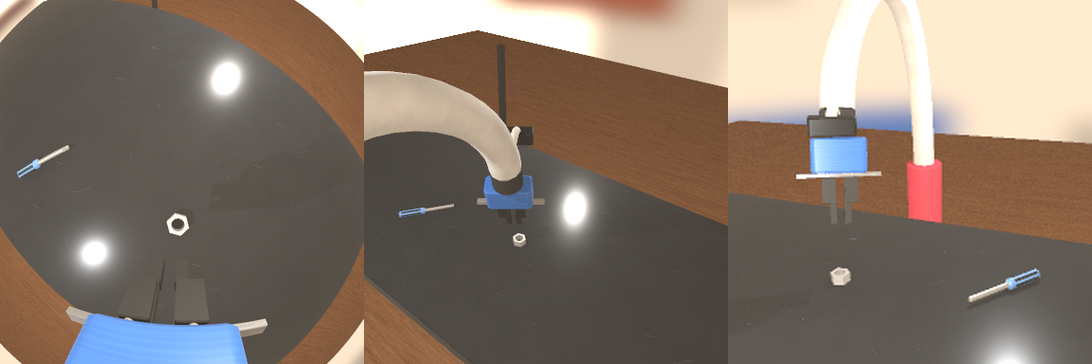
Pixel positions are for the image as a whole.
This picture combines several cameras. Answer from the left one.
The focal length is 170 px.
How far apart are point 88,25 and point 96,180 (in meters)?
0.386

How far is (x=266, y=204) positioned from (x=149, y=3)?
2483mm

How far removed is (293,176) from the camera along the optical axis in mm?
241

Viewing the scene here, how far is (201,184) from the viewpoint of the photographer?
23.3cm

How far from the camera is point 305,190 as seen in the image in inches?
9.50

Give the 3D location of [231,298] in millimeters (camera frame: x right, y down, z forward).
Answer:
(80, 187, 224)

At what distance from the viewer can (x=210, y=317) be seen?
0.721ft

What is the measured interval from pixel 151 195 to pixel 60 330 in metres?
2.085

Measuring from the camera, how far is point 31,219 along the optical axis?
214 millimetres

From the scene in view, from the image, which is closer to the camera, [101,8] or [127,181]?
[127,181]

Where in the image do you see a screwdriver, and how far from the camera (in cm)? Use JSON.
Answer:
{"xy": [38, 163], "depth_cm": 21.1}

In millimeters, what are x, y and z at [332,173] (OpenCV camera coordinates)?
(296, -17, 248)

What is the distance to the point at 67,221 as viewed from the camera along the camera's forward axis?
21.9 cm

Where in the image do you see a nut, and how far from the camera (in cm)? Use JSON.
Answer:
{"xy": [177, 231], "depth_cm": 21.5}

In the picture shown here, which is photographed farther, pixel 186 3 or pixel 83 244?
pixel 186 3

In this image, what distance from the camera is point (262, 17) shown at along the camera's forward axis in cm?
132.7

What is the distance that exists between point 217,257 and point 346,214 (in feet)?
1.008

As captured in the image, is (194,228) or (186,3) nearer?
(194,228)

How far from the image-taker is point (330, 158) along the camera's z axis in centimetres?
24.9
